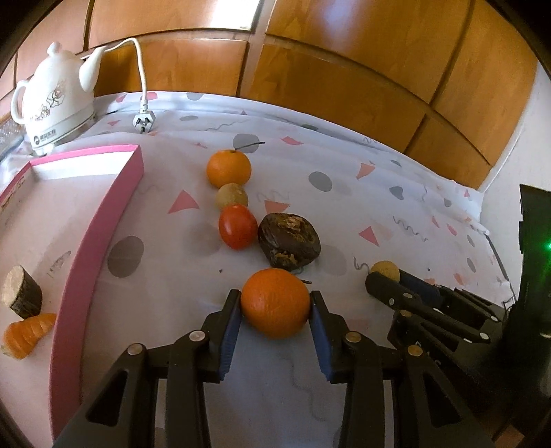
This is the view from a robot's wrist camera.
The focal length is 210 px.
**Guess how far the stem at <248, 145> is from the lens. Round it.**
The camera is 23 centimetres from the stem at <248, 145>.

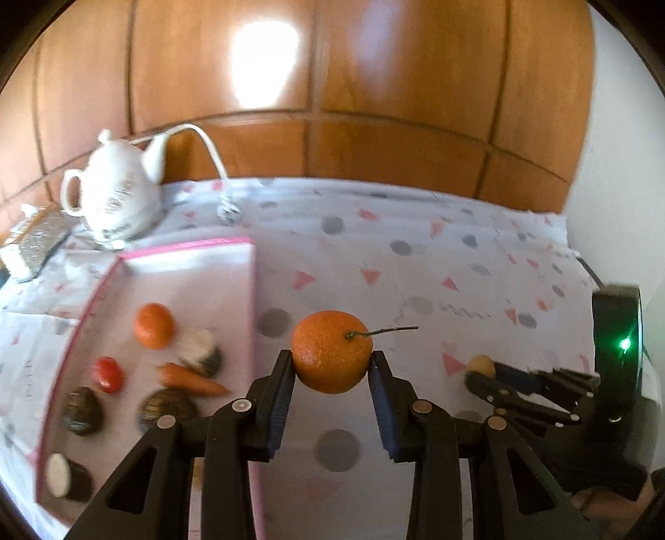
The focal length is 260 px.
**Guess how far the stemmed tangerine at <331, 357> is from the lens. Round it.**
The camera is 10 centimetres from the stemmed tangerine at <331, 357>.

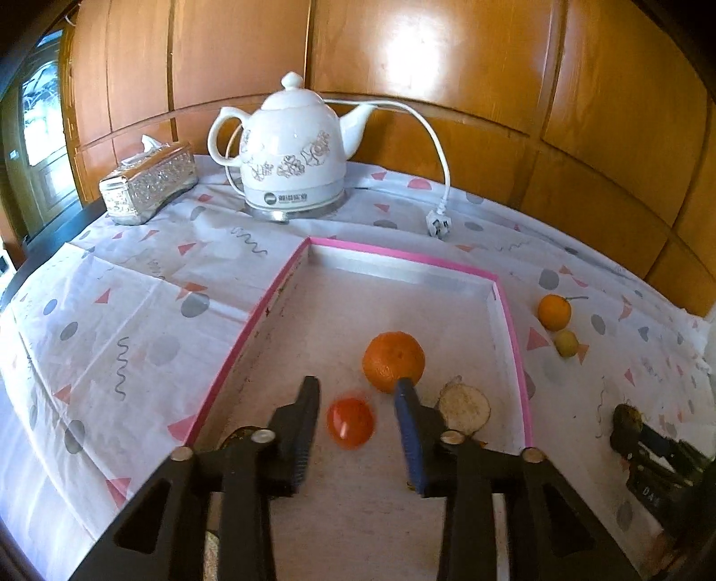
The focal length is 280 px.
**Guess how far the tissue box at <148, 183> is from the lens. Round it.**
The camera is 31 centimetres from the tissue box at <148, 183>.

